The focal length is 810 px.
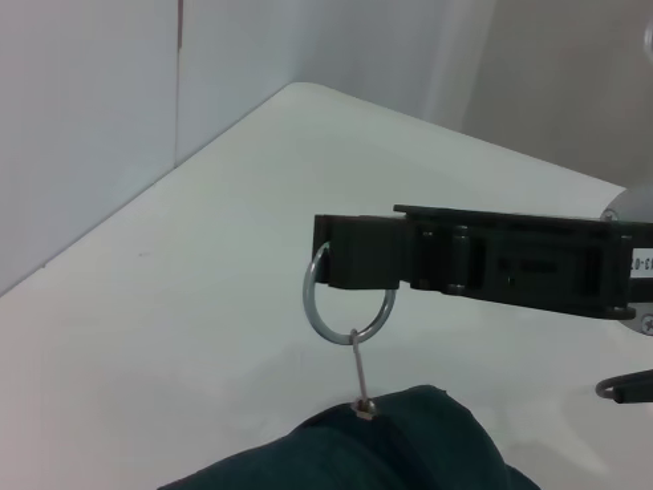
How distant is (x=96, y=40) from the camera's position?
484mm

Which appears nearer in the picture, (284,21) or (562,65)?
(284,21)

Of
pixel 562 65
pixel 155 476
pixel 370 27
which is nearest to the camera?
pixel 155 476

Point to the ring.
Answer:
(349, 302)

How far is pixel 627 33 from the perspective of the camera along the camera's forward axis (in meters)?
1.383

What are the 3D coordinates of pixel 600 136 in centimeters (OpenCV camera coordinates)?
(49.8, -19.8, 149.0)

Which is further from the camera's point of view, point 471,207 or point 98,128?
point 471,207

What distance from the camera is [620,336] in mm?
582

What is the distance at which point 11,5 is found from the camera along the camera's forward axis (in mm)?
412

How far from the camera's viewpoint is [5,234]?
0.487 m

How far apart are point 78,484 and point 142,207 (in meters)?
0.238

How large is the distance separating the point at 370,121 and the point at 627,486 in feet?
1.340

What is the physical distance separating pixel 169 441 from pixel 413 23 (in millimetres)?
744

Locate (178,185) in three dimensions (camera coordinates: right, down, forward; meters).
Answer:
(-0.116, -0.047, 0.632)

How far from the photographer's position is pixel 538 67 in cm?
145.3

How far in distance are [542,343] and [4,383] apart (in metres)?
0.348

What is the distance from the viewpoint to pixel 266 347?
516 mm

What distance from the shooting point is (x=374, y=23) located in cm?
92.0
